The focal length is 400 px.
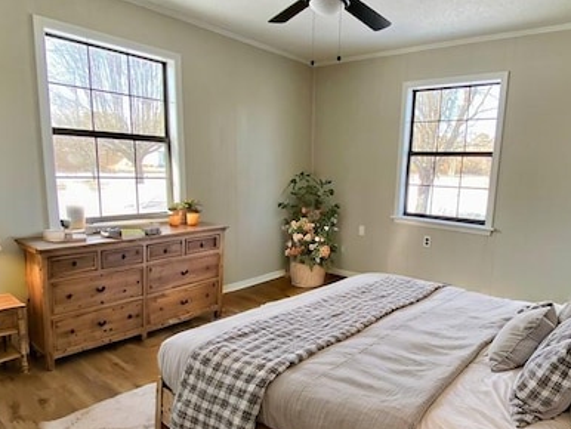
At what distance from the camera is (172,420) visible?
72.9 inches

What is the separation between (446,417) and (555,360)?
0.44 meters

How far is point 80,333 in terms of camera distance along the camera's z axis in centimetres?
306

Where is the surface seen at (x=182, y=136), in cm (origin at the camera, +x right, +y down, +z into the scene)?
(-92, -72, 403)

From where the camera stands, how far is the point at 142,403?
251cm

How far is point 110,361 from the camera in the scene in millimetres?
3065

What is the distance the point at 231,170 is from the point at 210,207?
466 mm

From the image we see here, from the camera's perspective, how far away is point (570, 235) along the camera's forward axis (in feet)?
10.8

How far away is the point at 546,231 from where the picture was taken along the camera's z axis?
134 inches

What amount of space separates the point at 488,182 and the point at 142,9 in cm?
353

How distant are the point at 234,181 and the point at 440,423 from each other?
3.59 metres

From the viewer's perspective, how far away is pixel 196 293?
3.70 metres

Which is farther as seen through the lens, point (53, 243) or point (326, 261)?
point (326, 261)

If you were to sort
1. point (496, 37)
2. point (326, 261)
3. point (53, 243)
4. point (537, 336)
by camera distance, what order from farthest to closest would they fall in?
point (326, 261) → point (496, 37) → point (53, 243) → point (537, 336)

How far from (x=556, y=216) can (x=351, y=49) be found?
2811mm

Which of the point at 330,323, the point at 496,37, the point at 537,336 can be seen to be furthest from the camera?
the point at 496,37

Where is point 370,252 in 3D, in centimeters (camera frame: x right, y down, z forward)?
(109, 48, 483)

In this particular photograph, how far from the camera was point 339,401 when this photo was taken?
4.69 feet

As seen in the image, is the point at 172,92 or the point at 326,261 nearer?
the point at 172,92

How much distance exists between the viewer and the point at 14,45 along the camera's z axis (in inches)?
123

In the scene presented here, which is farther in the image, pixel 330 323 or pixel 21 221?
pixel 21 221

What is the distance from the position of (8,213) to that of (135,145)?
3.66ft

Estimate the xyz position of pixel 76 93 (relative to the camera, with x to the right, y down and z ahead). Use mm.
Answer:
(-1585, -929, 3502)
